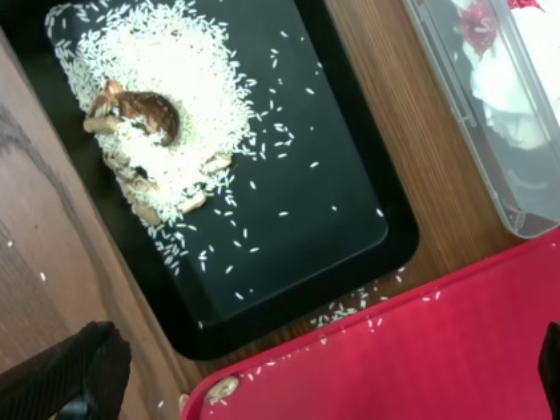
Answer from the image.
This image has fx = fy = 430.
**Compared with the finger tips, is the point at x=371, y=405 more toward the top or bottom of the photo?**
bottom

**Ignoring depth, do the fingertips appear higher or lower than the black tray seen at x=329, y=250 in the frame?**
lower

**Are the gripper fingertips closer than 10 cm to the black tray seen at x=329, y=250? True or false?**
false

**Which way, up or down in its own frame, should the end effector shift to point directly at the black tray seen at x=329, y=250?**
down

